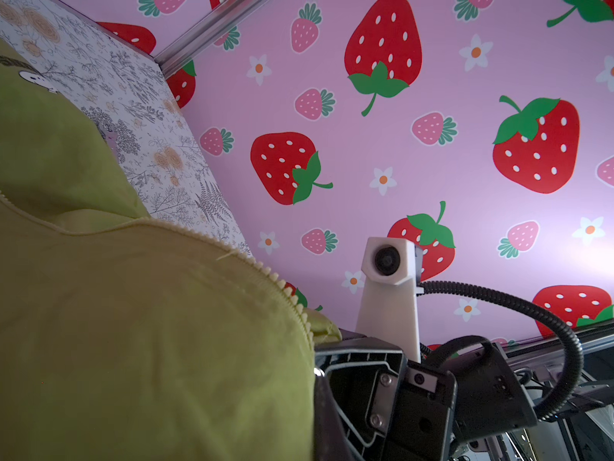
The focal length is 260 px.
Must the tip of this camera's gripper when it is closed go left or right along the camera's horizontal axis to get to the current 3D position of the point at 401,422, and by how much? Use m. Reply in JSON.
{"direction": "right", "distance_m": 0.056}

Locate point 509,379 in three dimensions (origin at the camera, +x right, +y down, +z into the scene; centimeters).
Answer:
(15.4, 10.6, 18.7)

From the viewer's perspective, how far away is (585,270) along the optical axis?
0.590 metres

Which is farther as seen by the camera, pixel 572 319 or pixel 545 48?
pixel 572 319

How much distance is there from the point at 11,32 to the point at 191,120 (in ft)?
1.231

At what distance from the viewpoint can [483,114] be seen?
1.874 feet

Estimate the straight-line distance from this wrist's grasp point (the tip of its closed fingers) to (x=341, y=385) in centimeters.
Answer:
7.2

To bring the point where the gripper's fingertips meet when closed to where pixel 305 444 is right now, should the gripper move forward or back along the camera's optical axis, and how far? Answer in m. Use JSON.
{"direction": "back", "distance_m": 0.029}

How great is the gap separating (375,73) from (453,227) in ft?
1.275

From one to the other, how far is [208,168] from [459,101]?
0.594m

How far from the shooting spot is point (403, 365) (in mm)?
160

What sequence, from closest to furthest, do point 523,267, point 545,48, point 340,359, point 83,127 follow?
point 340,359, point 83,127, point 545,48, point 523,267

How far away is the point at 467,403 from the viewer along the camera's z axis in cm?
18.9

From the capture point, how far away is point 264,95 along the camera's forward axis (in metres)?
0.655

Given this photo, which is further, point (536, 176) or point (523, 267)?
point (523, 267)

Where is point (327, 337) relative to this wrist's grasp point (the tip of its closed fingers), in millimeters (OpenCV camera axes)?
(10, -2, 43)

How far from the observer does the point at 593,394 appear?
492 millimetres

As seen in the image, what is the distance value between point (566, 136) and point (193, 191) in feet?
2.616

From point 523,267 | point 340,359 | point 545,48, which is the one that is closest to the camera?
point 340,359

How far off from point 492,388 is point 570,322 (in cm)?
68.6

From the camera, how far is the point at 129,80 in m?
0.501

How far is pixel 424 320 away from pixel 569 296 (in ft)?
1.117

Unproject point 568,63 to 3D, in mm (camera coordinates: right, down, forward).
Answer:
(529, -315, 526)

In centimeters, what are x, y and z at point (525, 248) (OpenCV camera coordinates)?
(52.5, 4.2, 60.4)

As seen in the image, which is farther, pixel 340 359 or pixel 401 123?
pixel 401 123

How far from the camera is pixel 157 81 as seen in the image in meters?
0.592

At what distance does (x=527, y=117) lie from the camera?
0.555 m
